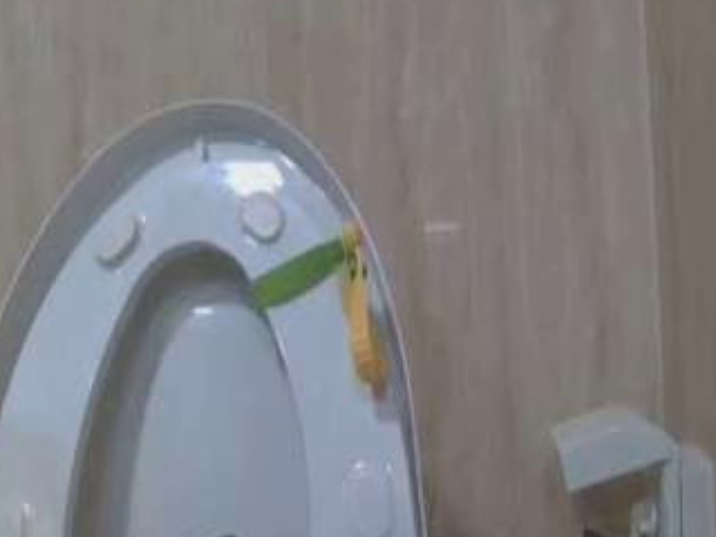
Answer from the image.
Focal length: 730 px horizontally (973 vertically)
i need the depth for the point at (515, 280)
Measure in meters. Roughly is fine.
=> 0.89 meters.
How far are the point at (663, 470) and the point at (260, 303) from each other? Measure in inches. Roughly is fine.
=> 17 inches.
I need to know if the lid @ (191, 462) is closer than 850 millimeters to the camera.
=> Yes.
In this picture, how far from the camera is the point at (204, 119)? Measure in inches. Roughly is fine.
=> 27 inches.
